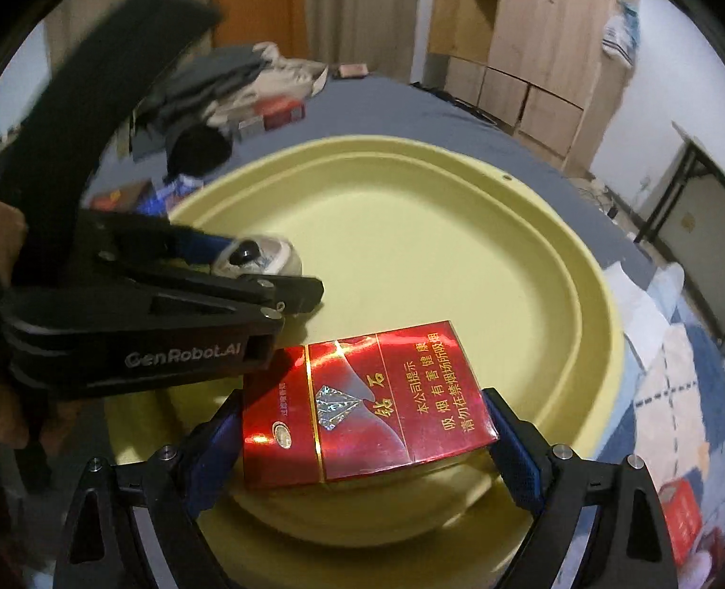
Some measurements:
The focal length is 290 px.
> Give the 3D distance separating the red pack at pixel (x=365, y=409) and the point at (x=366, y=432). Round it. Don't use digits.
One centimetre
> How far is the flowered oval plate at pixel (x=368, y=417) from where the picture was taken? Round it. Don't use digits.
Not found
